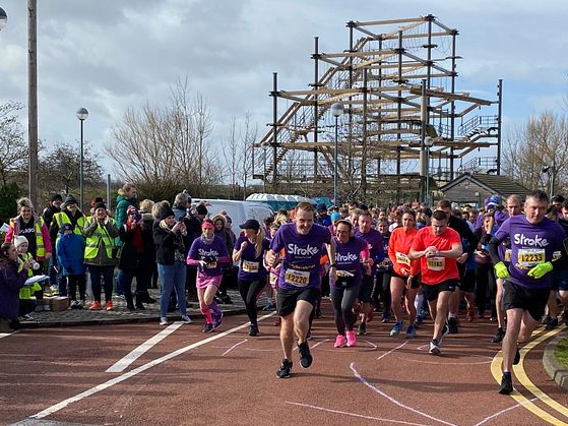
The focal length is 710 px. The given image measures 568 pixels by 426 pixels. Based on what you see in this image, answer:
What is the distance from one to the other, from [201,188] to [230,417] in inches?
1023

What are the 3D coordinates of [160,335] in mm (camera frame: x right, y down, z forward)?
(-1837, 1810, 10614)

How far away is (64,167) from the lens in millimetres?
35952

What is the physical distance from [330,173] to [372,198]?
455cm

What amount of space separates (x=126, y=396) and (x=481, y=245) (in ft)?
24.4

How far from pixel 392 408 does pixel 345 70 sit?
148ft

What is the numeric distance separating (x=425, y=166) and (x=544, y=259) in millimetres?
33861

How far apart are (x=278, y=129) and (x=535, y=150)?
1841 centimetres

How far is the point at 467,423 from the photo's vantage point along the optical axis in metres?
6.07

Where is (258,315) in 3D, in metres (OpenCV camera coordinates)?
(-0.46, 1.86, 12.89)

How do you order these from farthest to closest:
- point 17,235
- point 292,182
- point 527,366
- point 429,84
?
point 429,84 > point 292,182 > point 17,235 > point 527,366

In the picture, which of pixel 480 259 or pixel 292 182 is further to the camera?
pixel 292 182

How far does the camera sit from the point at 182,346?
9695mm

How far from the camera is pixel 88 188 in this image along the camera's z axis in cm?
3960

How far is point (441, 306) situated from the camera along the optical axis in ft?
29.9

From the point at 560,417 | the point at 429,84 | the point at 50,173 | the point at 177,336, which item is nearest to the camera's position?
the point at 560,417

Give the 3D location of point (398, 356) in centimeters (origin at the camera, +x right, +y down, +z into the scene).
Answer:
(147, 184, 904)

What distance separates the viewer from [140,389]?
7179mm

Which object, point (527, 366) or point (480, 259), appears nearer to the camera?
point (527, 366)

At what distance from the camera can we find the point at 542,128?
165ft

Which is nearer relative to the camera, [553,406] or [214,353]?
[553,406]

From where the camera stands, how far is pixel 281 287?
26.7 ft

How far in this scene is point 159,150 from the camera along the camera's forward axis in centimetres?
3113
